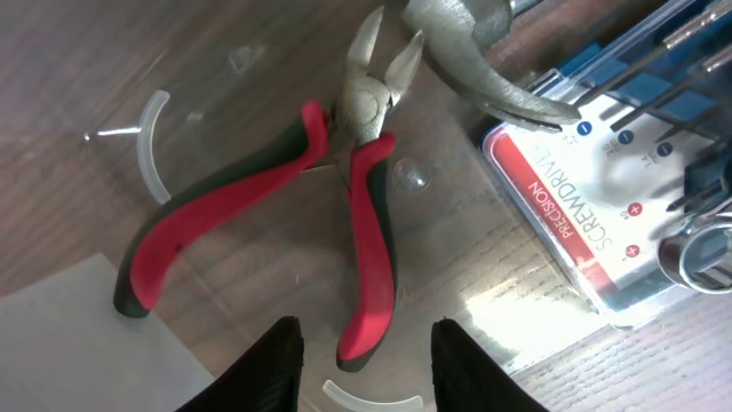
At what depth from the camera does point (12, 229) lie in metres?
0.15

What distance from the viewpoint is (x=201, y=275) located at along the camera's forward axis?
0.14 m

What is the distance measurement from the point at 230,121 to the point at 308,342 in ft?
0.28

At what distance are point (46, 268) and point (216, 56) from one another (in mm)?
113

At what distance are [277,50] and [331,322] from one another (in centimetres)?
9.8

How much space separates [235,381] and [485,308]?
9.6 centimetres

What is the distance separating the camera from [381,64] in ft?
0.37

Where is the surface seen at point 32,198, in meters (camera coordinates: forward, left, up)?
(0.142, 0.130, 0.003)

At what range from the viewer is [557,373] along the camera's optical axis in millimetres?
136

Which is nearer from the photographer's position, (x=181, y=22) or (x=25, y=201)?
(x=181, y=22)

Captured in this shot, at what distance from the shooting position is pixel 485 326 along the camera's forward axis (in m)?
0.13

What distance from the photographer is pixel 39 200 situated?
0.14 meters

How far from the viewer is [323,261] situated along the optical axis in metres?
0.14

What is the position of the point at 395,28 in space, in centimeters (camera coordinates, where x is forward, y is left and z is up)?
(11.0, -0.8, 5.3)

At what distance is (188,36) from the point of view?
0.399ft

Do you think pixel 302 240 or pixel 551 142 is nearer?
pixel 551 142
